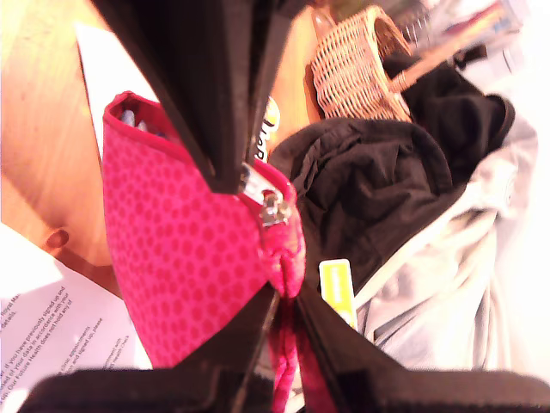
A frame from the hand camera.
(1) Guess how far pixel (x=45, y=201) is from the lens. Measure in m.
Solution: about 0.281 m
(2) Guess how far the slider near (x=272, y=210) is from the lens. Measure in m.
Solution: about 0.119 m
(3) Guess how far pixel (x=272, y=311) is from the lens. Measure in m.
Solution: about 0.104 m
(4) Guess how far pixel (x=174, y=38) is from the lens. Measure in m.
Solution: about 0.110 m
(5) Guess how far pixel (x=421, y=155) is from the lens. Measure in m.
Solution: about 0.509 m
